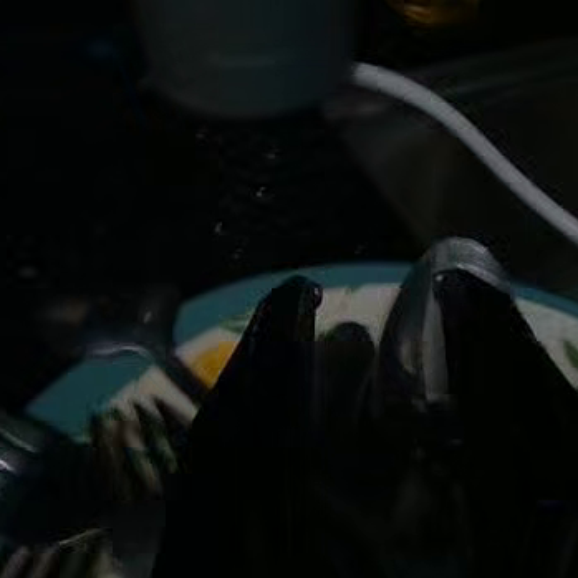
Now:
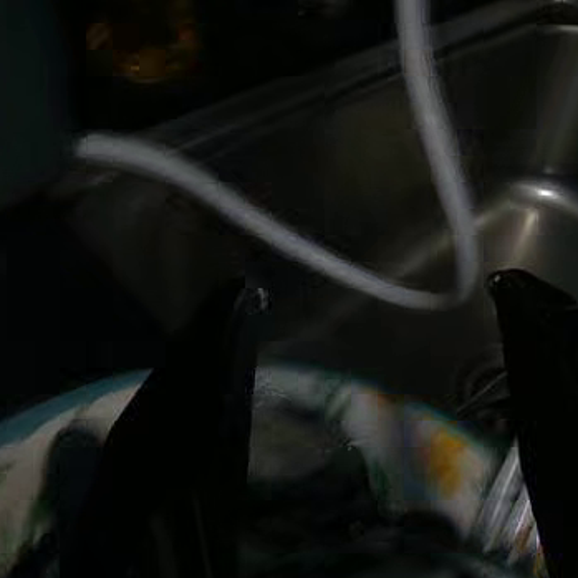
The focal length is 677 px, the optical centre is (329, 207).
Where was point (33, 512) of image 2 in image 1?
hidden
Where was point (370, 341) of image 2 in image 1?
out of view
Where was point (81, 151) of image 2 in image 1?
[357, 79]
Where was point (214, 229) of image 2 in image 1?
[468, 178]
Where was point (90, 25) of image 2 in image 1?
out of view
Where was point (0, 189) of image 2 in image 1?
[283, 98]
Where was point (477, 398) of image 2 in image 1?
out of view
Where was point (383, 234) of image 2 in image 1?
out of view
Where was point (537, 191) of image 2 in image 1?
out of view
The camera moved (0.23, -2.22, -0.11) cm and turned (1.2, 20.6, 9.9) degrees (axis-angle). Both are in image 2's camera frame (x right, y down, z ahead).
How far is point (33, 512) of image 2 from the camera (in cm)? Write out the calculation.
Same point in image 1: hidden, so can't triangulate
Depth by eye ≈ 16.5 cm
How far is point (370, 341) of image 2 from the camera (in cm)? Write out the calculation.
Same point in image 1: out of view, so can't triangulate
Depth by eye ≈ 53.0 cm
